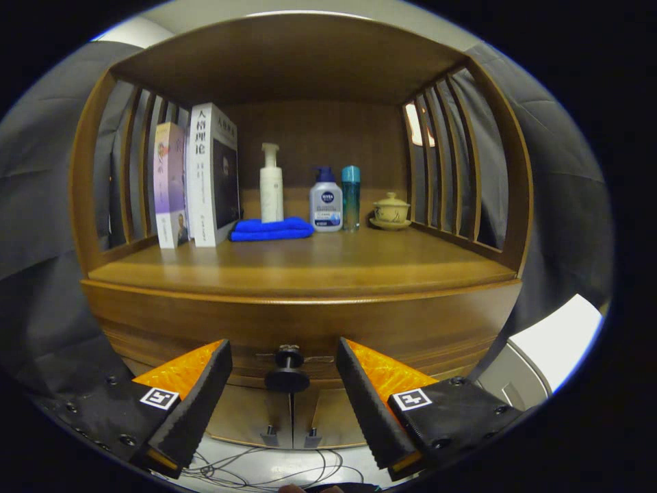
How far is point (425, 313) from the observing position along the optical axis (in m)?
0.173

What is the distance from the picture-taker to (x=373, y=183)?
50.2 centimetres

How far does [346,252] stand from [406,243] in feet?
0.389

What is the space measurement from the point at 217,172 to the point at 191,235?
0.443 feet

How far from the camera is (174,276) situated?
0.180 meters

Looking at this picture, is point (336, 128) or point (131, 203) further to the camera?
point (336, 128)

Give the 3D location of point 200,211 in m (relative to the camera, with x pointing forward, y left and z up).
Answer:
(0.287, 0.184, 0.061)

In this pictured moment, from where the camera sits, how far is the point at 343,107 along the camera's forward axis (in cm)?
44.9

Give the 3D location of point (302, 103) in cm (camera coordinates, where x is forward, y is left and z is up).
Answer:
(43.8, 4.4, 40.2)

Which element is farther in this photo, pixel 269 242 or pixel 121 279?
pixel 269 242

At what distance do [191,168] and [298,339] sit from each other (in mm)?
301

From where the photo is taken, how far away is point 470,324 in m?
0.184

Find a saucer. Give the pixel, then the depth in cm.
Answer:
(391,226), 43.2 cm

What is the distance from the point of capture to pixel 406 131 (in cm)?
45.5

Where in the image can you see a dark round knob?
(287, 370)

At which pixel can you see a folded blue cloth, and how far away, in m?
[271, 229], 0.347 m

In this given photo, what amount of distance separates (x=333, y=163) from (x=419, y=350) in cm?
45.3

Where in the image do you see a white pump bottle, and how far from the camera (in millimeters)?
(271,185), 385 millimeters

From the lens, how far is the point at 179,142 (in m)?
0.272

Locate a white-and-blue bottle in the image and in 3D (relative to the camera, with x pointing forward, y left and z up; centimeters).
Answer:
[326, 202], at (39.9, 0.3, 9.1)

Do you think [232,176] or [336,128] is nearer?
[232,176]

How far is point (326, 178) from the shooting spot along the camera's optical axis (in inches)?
15.51
